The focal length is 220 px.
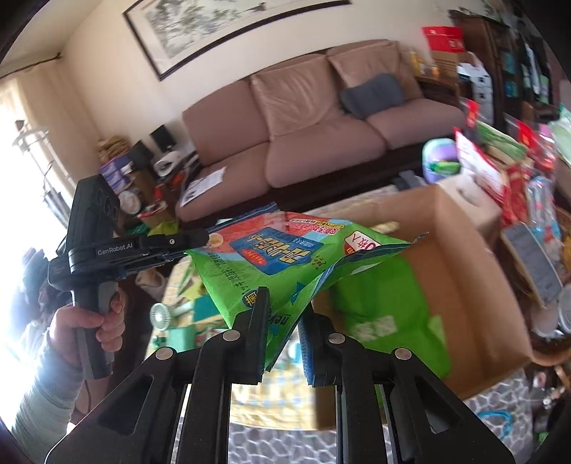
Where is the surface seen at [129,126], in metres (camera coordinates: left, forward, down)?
(1.390, 1.487, -1.021)

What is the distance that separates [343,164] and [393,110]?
0.55 metres

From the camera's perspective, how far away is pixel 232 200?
45.40 inches

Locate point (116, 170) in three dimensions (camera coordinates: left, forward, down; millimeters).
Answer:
(1421, 1453, -585)

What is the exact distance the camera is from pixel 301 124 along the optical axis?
1.29 m

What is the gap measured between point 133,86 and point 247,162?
1.41 m

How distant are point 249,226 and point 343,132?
1.05m

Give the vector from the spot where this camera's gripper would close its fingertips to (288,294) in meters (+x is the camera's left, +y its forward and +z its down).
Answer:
(-0.003, -0.003, -0.003)

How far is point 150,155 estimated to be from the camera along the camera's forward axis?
1.59 meters

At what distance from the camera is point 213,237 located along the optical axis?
8.05 inches

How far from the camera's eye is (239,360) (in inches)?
2.81

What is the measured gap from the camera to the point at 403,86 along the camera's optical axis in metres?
1.05

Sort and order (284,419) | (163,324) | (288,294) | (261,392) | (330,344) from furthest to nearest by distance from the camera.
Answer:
(163,324) > (261,392) > (284,419) > (288,294) > (330,344)

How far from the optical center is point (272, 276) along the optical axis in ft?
0.46

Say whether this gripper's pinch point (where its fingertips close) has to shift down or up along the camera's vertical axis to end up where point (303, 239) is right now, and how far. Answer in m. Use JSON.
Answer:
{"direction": "up", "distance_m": 0.035}

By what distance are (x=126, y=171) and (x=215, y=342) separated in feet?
6.66

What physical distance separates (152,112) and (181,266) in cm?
157.0

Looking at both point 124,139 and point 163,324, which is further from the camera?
point 124,139

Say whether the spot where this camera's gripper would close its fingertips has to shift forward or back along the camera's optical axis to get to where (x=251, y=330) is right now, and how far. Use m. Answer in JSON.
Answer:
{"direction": "back", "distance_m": 0.046}

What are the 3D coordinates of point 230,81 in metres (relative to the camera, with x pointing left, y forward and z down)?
(0.384, 1.351, -1.199)

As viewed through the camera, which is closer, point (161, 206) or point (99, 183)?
point (99, 183)

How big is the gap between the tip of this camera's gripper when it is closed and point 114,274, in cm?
16.7

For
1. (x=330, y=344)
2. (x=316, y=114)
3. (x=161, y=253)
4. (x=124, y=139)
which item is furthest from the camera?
(x=124, y=139)

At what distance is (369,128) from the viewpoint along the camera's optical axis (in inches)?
39.13

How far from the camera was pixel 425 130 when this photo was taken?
87.0 cm

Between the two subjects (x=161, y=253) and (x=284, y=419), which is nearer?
(x=161, y=253)

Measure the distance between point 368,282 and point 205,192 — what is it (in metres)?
1.04
